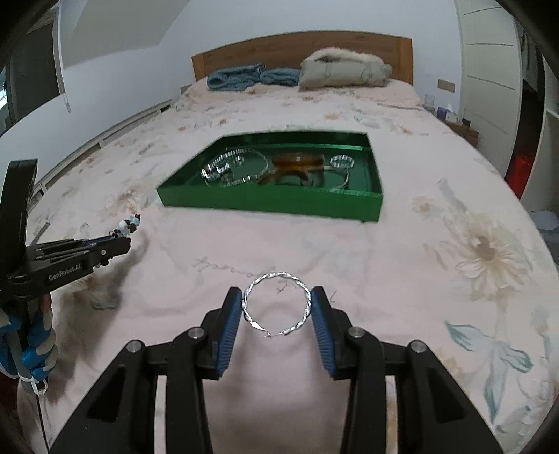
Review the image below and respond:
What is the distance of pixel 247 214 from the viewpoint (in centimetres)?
24.9

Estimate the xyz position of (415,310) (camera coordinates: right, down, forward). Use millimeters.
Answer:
(108, 59, 134)

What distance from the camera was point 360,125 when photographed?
0.481m

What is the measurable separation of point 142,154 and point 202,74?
1.572 metres

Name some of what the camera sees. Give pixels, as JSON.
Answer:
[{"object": "twisted silver bangle", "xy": [278, 303]}]

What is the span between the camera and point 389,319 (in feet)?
0.445

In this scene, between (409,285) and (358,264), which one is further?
(358,264)

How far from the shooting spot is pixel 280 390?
112mm

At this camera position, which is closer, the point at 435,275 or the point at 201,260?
the point at 435,275

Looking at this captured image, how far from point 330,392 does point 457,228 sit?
8.54 inches

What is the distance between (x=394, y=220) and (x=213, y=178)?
27.3 centimetres

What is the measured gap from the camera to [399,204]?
225mm

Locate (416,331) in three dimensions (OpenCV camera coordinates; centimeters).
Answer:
(10.3, 7.1, 12.2)

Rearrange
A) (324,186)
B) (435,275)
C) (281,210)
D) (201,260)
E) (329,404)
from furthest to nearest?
(324,186) → (281,210) → (201,260) → (435,275) → (329,404)

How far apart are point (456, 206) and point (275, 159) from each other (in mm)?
265

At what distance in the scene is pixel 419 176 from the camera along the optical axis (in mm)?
265

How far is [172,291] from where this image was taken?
0.180 metres

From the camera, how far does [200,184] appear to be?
32.6 cm
